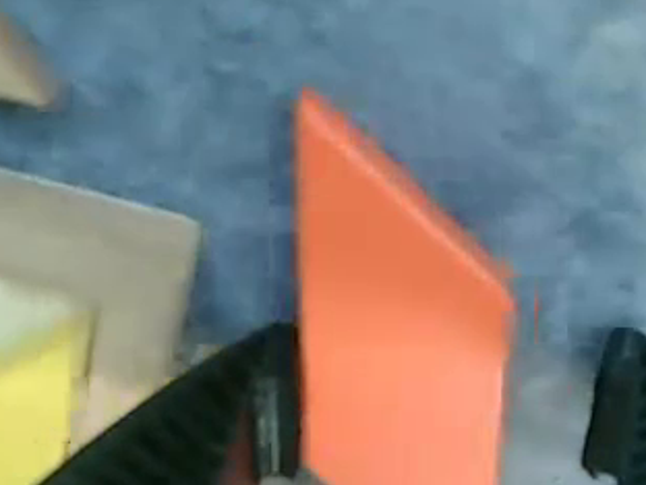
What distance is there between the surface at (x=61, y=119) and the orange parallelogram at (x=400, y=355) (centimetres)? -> 4.9 cm
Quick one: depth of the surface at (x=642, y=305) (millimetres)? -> 116 mm
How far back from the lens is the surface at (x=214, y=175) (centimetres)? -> 11.3 cm
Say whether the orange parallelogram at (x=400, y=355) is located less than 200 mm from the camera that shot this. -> yes
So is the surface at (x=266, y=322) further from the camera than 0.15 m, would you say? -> no
